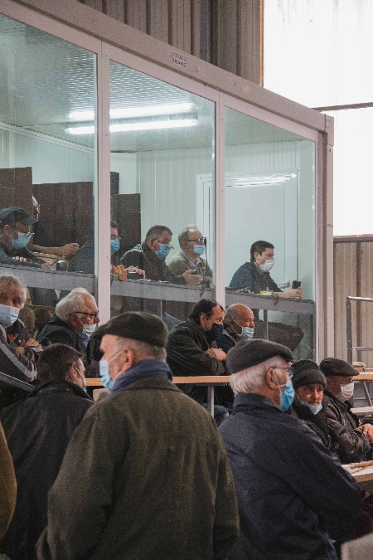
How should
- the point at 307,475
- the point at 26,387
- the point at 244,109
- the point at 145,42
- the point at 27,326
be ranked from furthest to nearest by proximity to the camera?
1. the point at 244,109
2. the point at 145,42
3. the point at 27,326
4. the point at 26,387
5. the point at 307,475

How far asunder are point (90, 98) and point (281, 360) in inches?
257

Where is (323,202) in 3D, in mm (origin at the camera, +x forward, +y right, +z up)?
(18003, 1573, 884)

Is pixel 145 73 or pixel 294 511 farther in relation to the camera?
pixel 145 73

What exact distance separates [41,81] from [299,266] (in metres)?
6.29

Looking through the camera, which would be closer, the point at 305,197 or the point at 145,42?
the point at 145,42

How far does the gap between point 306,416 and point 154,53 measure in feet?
15.7

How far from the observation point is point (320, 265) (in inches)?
702

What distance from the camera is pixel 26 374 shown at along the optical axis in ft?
26.9

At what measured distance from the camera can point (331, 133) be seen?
18442 mm

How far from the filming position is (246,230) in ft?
52.9

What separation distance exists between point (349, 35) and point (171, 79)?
39.5 ft

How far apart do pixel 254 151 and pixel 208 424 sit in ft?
39.8

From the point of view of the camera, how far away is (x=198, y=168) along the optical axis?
14812 millimetres

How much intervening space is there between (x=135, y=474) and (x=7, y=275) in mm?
6052

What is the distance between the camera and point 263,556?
5.69 meters

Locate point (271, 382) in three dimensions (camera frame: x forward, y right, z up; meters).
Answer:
(6.01, 0.33, -0.39)

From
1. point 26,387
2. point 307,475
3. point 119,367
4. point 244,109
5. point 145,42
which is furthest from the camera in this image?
point 244,109

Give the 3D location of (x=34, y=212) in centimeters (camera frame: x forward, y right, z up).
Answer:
(1139, -110, 49)

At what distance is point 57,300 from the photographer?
11511 millimetres

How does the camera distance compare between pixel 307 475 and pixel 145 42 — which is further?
pixel 145 42

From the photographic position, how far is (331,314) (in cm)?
1803

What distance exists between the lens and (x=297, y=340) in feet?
56.5
